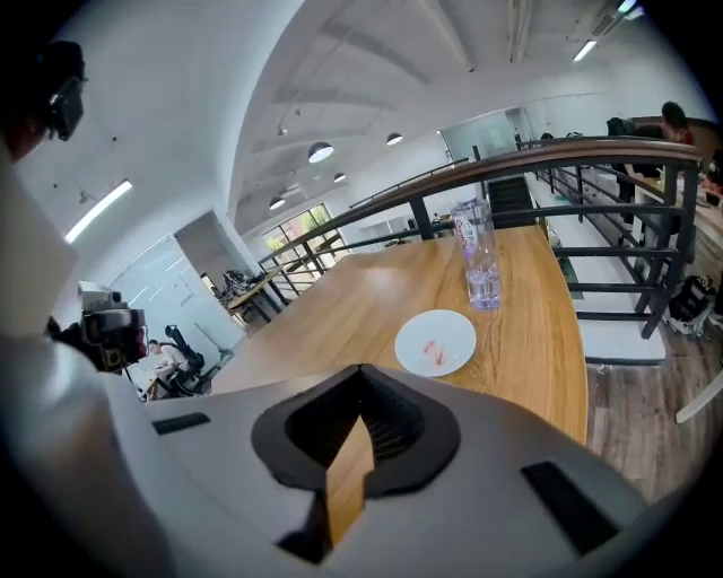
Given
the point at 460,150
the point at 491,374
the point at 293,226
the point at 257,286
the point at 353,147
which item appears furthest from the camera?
the point at 293,226

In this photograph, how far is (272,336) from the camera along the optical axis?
634 millimetres

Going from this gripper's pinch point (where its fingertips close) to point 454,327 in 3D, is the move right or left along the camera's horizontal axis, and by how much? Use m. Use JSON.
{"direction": "right", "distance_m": 0.180}

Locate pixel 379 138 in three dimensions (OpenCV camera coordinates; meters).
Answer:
(0.613, -5.163, 4.665)

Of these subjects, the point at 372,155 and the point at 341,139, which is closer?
the point at 341,139

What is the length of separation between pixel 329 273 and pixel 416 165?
19.526ft

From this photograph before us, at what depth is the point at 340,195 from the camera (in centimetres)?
713.3

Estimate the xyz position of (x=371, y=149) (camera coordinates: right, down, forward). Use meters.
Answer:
(0.368, -5.099, 5.166)

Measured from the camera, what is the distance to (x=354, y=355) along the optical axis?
1.253 feet

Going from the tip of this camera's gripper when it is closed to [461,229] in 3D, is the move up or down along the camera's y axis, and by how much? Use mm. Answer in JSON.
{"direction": "up", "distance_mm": 162}

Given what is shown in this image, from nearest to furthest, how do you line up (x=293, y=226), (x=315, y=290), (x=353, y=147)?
(x=315, y=290), (x=353, y=147), (x=293, y=226)

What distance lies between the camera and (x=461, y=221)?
266 mm

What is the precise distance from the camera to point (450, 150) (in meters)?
4.091

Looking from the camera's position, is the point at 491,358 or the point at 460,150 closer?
the point at 491,358

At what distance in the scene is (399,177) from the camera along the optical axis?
5.372 meters

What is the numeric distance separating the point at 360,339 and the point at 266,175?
5801 mm

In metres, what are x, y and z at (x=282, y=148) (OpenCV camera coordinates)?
(-1.860, -3.391, 3.185)

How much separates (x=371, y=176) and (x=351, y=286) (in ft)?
22.743

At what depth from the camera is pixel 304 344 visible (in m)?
0.503

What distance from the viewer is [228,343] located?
106.08 inches

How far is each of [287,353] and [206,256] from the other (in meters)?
6.125

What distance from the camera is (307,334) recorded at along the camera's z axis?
1.781 feet

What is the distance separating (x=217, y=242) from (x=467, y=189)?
25.815ft

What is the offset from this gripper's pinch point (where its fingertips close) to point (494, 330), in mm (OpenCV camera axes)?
(249, 20, 154)

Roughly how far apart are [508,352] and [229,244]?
384.3 centimetres

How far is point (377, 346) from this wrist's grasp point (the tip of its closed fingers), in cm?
27.9

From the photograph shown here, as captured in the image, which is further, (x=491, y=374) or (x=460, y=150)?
(x=460, y=150)
